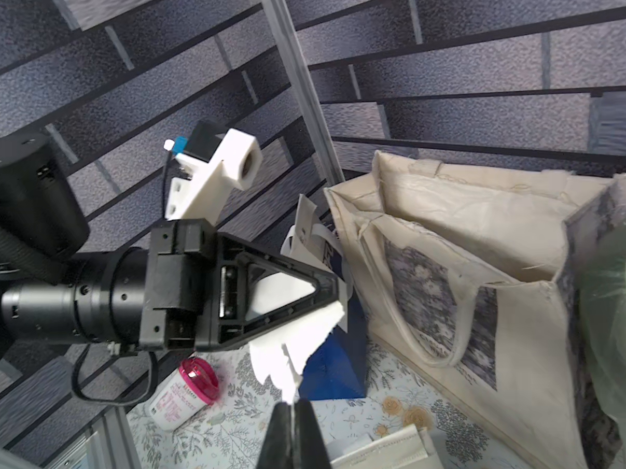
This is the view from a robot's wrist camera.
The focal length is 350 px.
What's the depth of pixel (10,94) in this frame? Round it. approximately 51 cm
Check: the pink-capped bottle at (181,395) nearer than 160 cm to camera? (Y/N) Y
How far apart are pixel (570,303) and the pink-capped bottle at (181,395) in real space, point to point? Round it. approximately 61 cm
What's the depth of pixel (624,187) in this frame? Round it. approximately 33 cm
In three-dimensional space, how far apart are pixel (624,187) and pixel (219,80)? Round it. approximately 68 cm
Tell me the distance from the viewpoint to pixel (504,93). Round it. approximately 55 cm
In this photo, does pixel (366,343) lie less than 100 cm from the point the shot was taken from? (Y/N) Y
How much farther from the camera is pixel (390,2) than pixel (570,303)? Round it. approximately 30 cm
